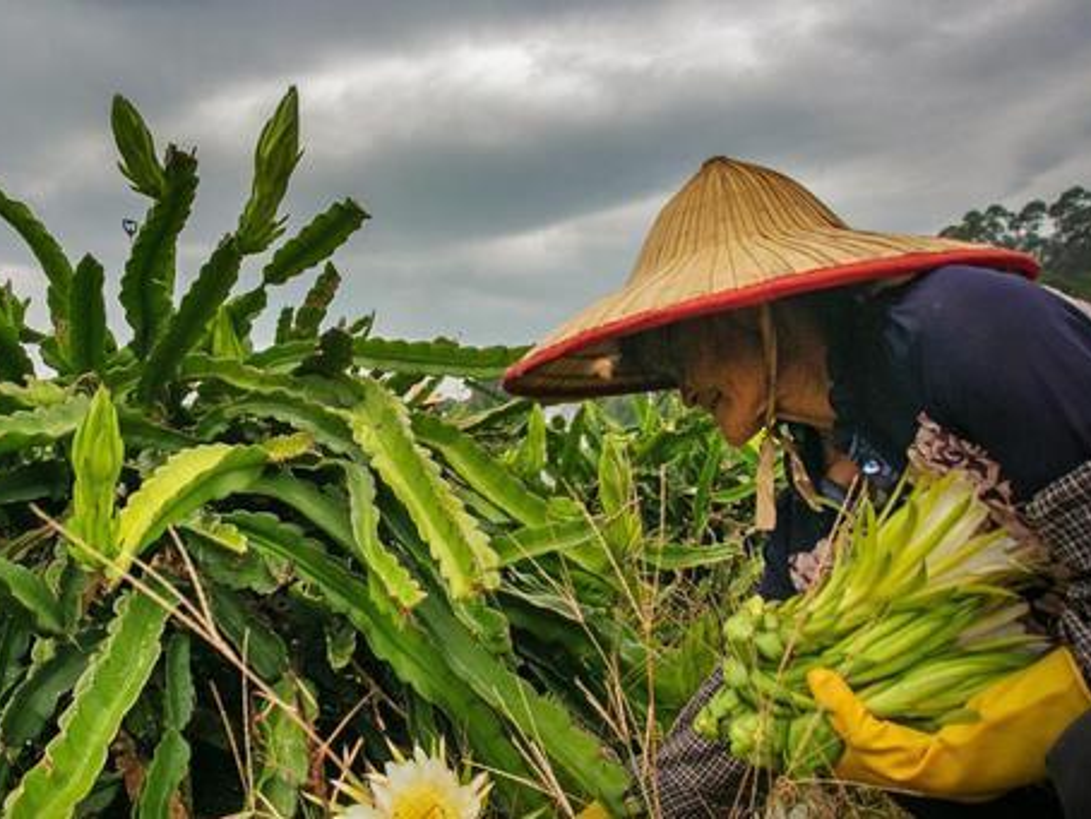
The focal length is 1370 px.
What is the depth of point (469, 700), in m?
1.315
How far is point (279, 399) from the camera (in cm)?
146.5
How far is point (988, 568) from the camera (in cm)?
110.5
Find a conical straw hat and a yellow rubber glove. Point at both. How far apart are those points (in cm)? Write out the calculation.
Conical straw hat: pixel (726, 272), depth ≈ 118.9 cm
Yellow rubber glove: pixel (962, 745), depth ≈ 106.0 cm
Offset in the image plane ≈ 40.9 cm
Depth offset = 118.9 - 106.0 = 12.9 cm
Straight-line distance = √(offset in the image plane² + depth offset²) = √(40.9² + 12.9²) = 42.9 cm
